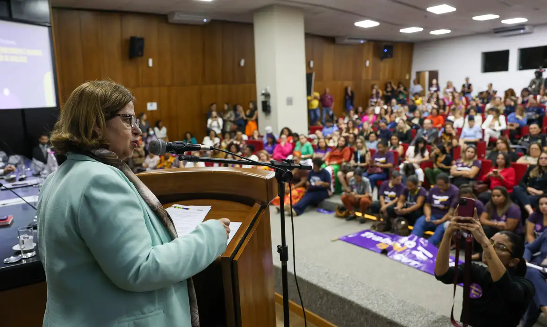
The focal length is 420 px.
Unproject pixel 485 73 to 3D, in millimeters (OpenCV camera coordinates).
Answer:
(6878, -2920, 13602)

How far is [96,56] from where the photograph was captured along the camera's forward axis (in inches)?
347

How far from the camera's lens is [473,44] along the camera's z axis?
45.3ft

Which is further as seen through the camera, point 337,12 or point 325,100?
point 325,100

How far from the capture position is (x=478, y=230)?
5.64 ft

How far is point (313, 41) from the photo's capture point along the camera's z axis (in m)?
12.9

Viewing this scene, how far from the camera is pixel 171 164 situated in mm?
7762

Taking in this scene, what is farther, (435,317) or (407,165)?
(407,165)

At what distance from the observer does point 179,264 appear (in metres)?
0.91

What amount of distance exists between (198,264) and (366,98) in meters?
14.7

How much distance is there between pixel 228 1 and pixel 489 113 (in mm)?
5308

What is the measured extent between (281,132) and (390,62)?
29.5 feet

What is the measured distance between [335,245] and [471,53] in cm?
1210

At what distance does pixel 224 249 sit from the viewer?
1.04 m

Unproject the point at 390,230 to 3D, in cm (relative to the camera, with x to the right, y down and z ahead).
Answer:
(132, 76, 474)

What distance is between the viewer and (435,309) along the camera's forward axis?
2.99 metres

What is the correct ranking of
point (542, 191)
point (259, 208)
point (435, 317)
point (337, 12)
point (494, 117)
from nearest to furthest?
point (259, 208) < point (435, 317) < point (542, 191) < point (494, 117) < point (337, 12)

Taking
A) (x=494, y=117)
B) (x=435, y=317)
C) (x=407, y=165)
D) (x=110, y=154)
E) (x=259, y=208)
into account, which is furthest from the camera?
(x=494, y=117)

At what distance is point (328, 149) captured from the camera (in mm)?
7242

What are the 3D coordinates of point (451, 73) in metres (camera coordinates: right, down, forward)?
(6.23, -3.14, 14.65)

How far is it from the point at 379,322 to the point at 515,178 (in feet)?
11.2

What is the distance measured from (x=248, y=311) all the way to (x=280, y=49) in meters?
7.97

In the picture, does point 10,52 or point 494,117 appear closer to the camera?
point 10,52
